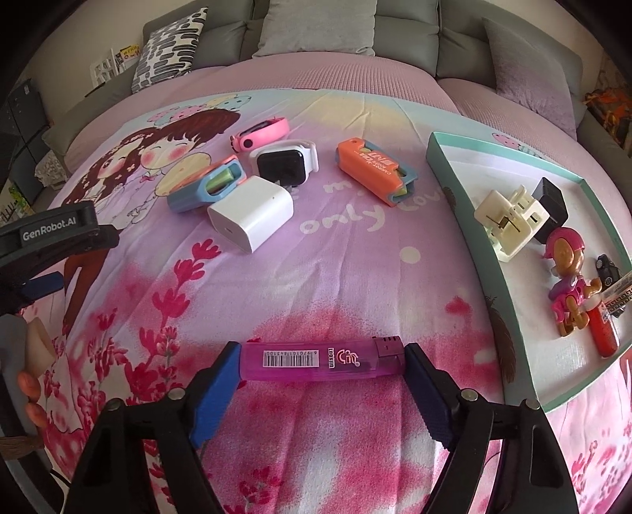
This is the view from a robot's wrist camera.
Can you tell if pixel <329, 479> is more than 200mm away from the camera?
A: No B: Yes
A

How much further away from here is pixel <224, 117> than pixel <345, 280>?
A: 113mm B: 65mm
A

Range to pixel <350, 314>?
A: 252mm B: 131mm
B

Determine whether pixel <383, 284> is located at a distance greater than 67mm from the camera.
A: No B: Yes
B

